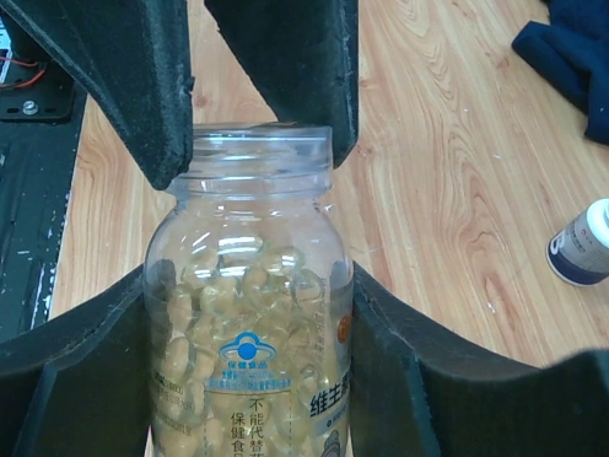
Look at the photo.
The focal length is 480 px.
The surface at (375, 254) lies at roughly 16.3 in from the camera.
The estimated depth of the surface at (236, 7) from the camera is 5.4 in.
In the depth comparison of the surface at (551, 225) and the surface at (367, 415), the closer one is the surface at (367, 415).
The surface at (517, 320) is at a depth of 15.8 in.
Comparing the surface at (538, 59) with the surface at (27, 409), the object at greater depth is the surface at (538, 59).
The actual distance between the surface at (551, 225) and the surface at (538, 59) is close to 8.5 in.
